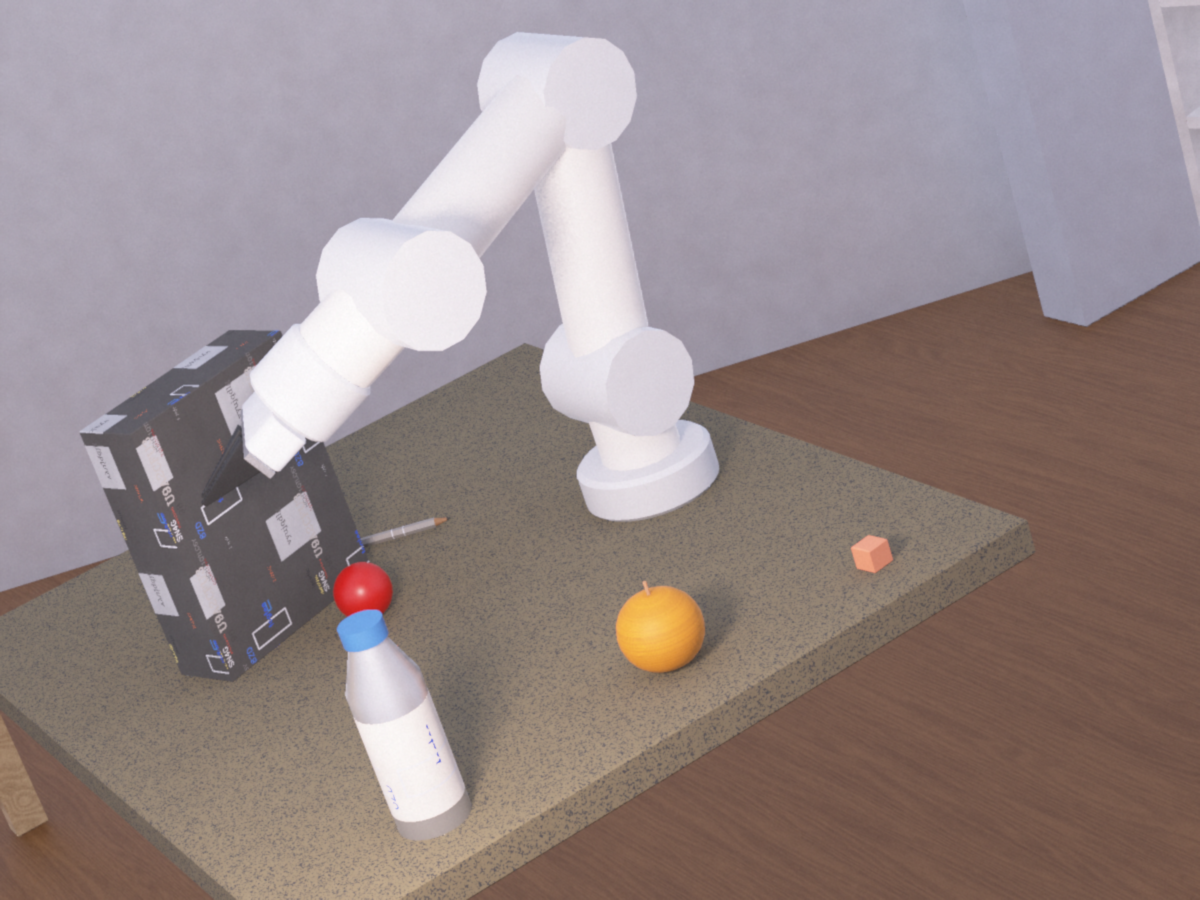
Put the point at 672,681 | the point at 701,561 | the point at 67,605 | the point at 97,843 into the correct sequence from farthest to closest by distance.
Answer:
the point at 97,843 > the point at 67,605 > the point at 701,561 > the point at 672,681

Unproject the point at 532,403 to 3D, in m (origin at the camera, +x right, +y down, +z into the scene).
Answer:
(-0.059, -0.041, 2.378)

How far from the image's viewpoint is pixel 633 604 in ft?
6.061

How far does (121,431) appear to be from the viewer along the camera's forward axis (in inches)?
78.05

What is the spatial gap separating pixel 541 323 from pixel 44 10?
3.100 feet

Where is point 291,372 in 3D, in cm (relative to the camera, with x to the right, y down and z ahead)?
(-21.1, -5.3, 185.6)

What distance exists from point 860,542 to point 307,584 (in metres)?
0.459

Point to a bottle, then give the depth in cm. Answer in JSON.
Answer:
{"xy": [401, 731], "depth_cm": 172.6}

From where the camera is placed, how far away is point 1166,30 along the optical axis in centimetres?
311.6

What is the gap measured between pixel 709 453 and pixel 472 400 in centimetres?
37.9

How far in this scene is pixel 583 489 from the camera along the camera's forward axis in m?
2.118

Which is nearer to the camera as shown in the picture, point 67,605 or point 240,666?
point 240,666

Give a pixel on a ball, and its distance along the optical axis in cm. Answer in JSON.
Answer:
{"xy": [362, 589], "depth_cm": 205.4}

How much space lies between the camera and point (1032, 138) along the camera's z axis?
413.7 cm

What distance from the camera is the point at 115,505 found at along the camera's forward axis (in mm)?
2031

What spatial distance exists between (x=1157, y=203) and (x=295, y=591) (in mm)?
2491

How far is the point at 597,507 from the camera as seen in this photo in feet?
6.917

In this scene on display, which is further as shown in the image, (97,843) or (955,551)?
(97,843)

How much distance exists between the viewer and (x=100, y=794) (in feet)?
6.580
